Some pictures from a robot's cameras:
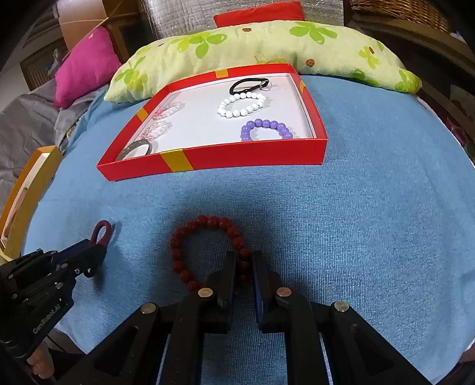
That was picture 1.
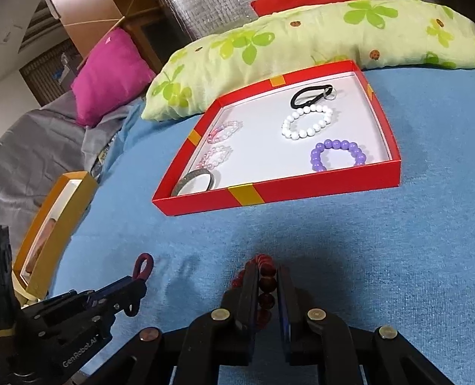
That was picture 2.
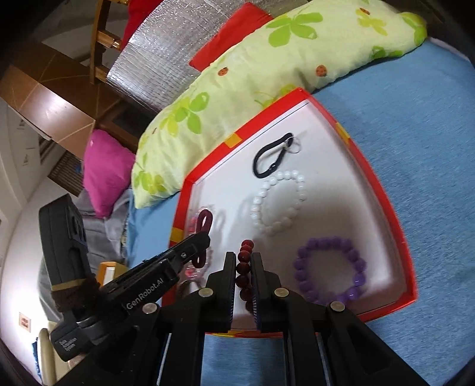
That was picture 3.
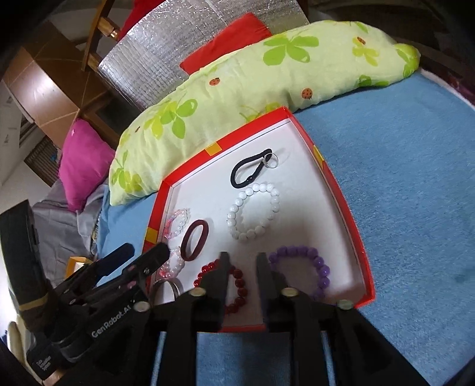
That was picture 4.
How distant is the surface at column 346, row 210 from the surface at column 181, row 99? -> 31.1 cm
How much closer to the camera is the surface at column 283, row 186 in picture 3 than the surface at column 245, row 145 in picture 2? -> 11.9 cm
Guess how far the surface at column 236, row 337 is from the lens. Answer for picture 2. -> 6.5 cm
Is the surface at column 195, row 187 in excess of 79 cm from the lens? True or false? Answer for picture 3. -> false
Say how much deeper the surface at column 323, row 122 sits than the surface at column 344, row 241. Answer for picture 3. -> 6.7 cm
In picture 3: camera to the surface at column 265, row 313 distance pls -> 6.5 cm
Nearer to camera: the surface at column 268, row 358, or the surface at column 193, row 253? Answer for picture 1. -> the surface at column 268, row 358
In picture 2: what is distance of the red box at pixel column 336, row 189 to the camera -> 18.1 cm
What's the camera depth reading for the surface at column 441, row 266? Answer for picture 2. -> 10.3 cm
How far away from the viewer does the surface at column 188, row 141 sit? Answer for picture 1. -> 21.5 cm
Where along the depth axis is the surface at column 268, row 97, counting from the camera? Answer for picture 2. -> 38.3 cm
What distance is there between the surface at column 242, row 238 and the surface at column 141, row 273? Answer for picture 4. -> 10.4 cm
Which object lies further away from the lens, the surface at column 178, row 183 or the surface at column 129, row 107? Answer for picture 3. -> the surface at column 129, row 107
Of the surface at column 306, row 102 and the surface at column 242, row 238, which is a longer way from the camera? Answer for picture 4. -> the surface at column 306, row 102
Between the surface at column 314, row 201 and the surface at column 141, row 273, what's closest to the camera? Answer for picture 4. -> the surface at column 141, row 273
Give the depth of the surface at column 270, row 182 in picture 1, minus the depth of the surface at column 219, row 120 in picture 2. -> -25.4 cm
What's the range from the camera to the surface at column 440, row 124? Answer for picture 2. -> 17.8 cm
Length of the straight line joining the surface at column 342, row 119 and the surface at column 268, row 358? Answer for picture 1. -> 26.7 cm
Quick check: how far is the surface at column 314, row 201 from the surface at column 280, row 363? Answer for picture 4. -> 15.0 cm
